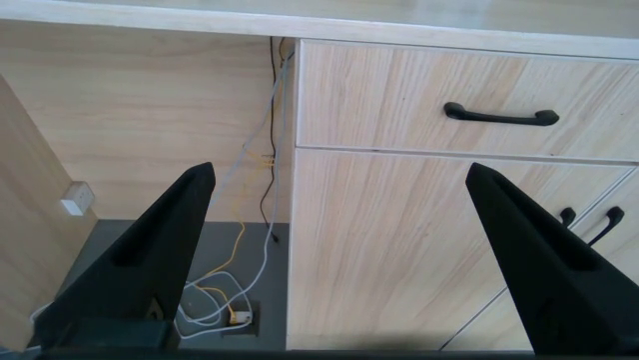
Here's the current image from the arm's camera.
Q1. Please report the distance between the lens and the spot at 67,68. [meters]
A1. 0.828

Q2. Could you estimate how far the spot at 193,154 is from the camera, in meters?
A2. 1.036

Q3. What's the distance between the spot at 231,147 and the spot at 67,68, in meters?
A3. 0.438

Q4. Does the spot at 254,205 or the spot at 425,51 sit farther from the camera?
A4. spot at 254,205

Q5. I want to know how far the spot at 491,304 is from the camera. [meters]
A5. 0.728

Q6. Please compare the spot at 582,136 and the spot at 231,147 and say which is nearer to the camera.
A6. spot at 582,136

